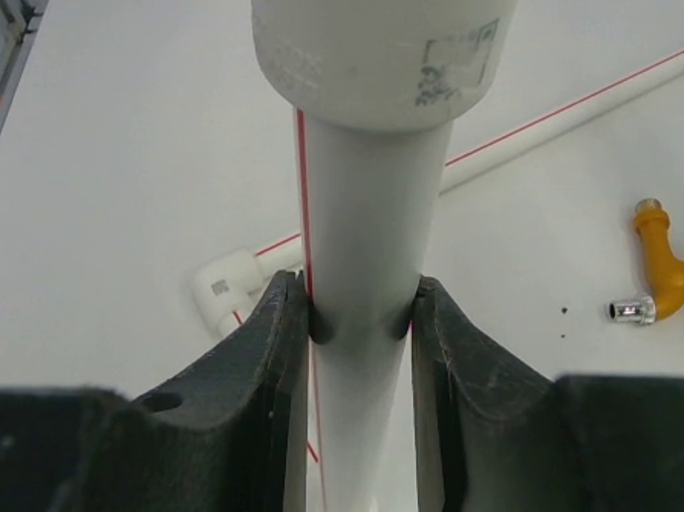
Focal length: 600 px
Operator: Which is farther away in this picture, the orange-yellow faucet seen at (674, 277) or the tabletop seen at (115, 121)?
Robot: the tabletop
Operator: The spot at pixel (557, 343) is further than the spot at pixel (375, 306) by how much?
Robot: 31.0 centimetres
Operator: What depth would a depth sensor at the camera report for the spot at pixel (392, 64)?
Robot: 6.7 centimetres
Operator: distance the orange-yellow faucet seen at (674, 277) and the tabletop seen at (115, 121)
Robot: 48.7 centimetres
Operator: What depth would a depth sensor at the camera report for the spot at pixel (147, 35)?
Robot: 61.4 centimetres
